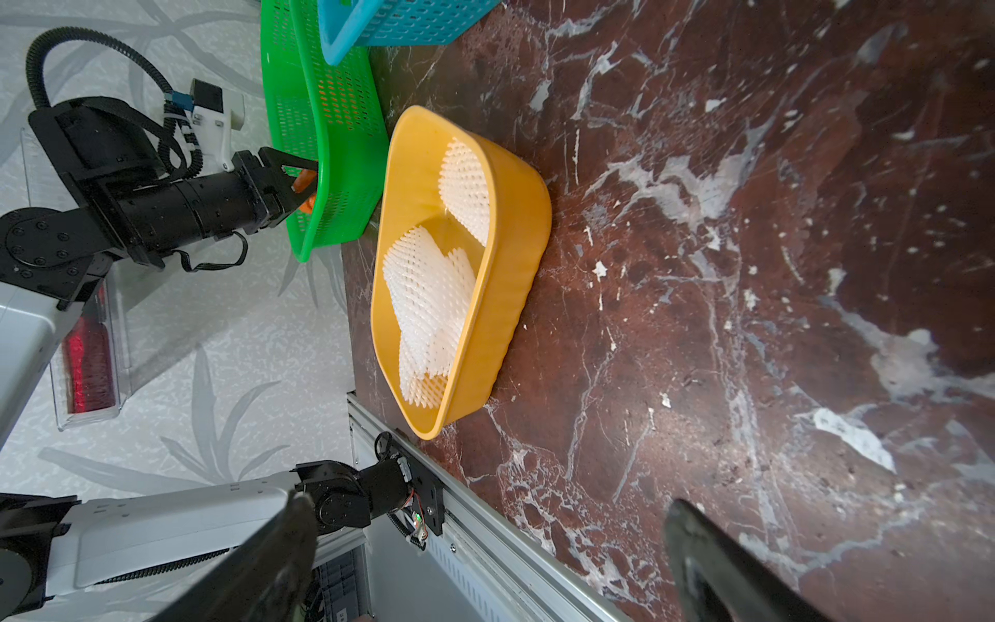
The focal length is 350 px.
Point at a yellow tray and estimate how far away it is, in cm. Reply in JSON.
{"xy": [506, 264], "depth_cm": 22.8}
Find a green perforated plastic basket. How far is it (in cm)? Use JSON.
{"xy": [323, 104], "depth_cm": 37.8}
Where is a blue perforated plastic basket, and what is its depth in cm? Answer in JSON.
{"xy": [354, 22], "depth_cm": 23.2}
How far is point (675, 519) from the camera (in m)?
0.089
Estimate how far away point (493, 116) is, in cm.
29.1
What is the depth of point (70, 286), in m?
0.293
